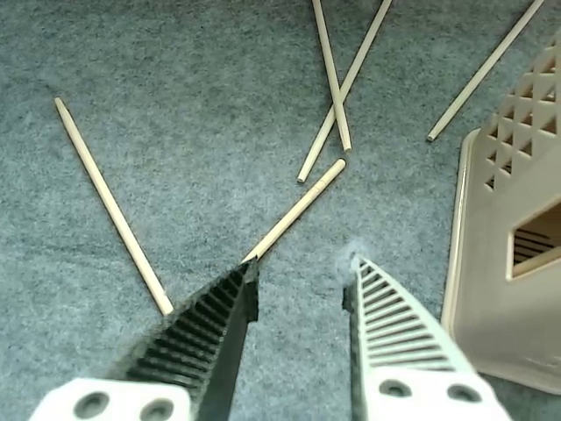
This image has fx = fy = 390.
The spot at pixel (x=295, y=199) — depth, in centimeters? Looks like 22.4 centimeters.
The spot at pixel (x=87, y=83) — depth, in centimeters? Looks like 25.4 centimeters.
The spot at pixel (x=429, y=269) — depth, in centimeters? Looks like 21.0 centimeters.
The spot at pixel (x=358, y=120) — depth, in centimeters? Looks like 24.8 centimeters.
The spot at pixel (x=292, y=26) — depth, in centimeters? Looks like 27.9 centimeters.
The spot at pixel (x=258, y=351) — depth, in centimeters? Looks like 19.0 centimeters.
